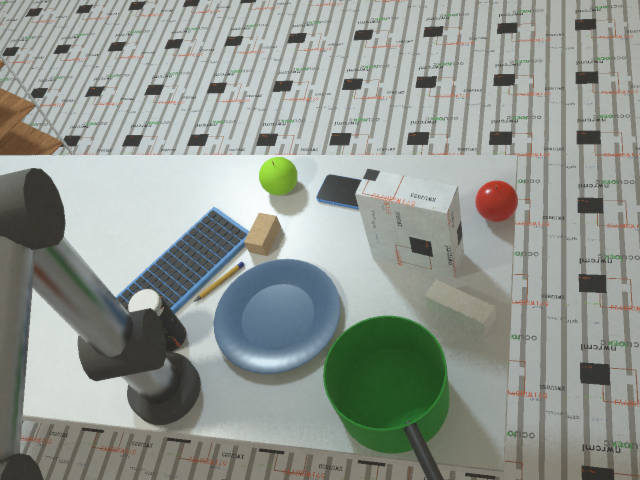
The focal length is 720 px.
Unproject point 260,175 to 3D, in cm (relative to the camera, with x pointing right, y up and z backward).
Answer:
(-12.6, 13.7, -153.3)

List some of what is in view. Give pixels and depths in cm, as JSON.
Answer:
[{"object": "box", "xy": [262, 234], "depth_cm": 147.0}, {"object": "plate", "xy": [277, 316], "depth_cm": 139.1}]

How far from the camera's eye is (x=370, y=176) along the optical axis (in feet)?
4.19

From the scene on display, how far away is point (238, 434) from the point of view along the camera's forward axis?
4.176ft

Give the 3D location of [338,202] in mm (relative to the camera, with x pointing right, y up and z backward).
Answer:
(39, 79, -1515)

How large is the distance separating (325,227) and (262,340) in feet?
0.91

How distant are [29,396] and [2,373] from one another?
24.06 inches

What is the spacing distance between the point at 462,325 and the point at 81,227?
2.915ft

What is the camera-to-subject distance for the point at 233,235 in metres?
1.51

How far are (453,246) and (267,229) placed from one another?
1.287ft

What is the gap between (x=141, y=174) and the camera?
1.70 m

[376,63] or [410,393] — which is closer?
[410,393]

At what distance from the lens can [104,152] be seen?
2.77m

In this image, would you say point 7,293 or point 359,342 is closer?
point 7,293

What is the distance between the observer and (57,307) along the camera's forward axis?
102.8 cm

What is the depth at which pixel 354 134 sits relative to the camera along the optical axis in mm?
2553

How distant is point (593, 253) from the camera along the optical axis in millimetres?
2085

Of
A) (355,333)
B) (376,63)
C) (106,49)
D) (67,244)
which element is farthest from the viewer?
(106,49)
